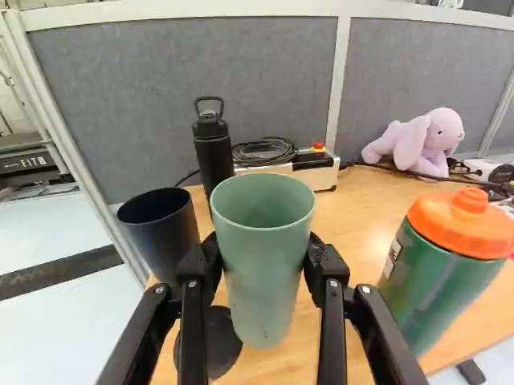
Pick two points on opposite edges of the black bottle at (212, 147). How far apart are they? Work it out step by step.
Real size ≈ 7.1 cm
Opposite edges: (195, 150), (231, 144)
Apparent size = √((231 - 195)² + (150 - 144)²) = 36 px
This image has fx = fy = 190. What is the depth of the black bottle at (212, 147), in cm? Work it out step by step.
Distance = focal length · real size / apparent size = 190 · 7.1 / 36 = 37.5 cm
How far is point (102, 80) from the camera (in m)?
0.504
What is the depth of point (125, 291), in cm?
112.0
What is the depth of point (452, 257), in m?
0.137
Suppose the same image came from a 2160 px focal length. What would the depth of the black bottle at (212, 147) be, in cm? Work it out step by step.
Distance = focal length · real size / apparent size = 2160 · 7.1 / 36 = 426.0 cm
